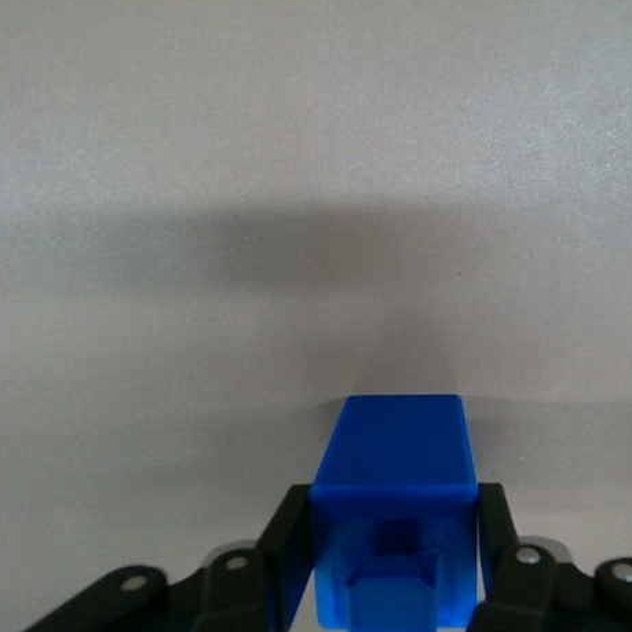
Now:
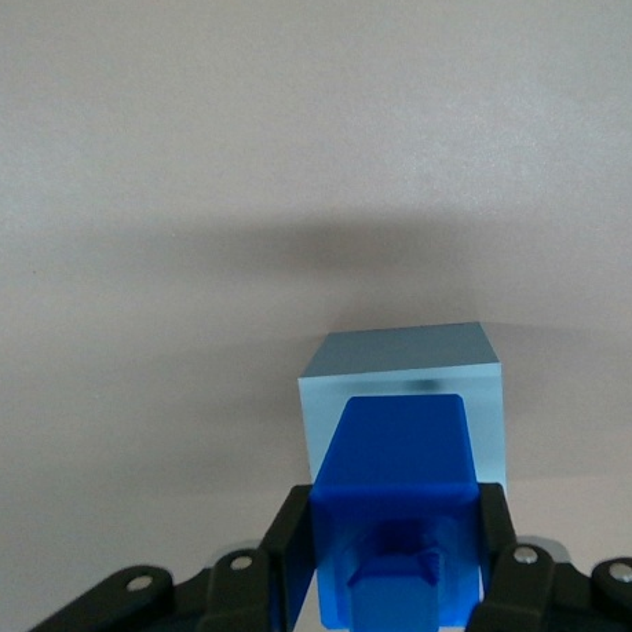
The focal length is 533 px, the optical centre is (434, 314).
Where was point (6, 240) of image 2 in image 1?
[432, 233]
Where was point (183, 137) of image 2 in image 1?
out of view
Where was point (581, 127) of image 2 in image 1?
out of view
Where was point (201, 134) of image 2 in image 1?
out of view
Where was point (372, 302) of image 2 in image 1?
out of view
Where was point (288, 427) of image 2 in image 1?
out of view
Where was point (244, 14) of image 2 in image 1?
out of view
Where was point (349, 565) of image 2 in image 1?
moved
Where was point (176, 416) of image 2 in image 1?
out of view
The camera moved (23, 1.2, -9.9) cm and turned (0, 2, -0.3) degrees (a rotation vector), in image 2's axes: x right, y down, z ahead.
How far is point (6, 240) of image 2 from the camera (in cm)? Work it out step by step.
Same point in image 1: (432, 233)
Lens distortion: small
Without the rotation = (432, 233) rotated by (0, -2, 0.3) degrees = (414, 233)
Parallax in x = 414 - 6 = 408 px
Pixels from centre = 414 - 434 = -20 px
Depth = (focal length × move right - pixels from centre × move ahead) / parallax = (533 × 23 - (-20) × (-9.9)) / 408 = (12259 - 198) / 408 = 12061 / 408 = 29.6 cm
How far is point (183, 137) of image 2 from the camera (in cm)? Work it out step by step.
Same point in image 1: out of view, so can't triangulate
Depth by eye ≈ 28.3 cm
